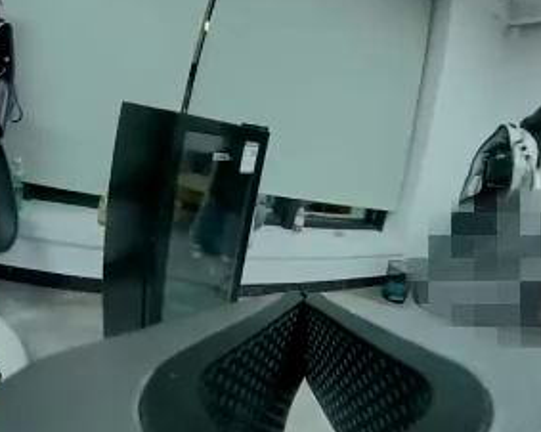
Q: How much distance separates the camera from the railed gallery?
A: There isn't a railed gallery in this view.
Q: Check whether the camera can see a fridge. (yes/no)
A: Yes.
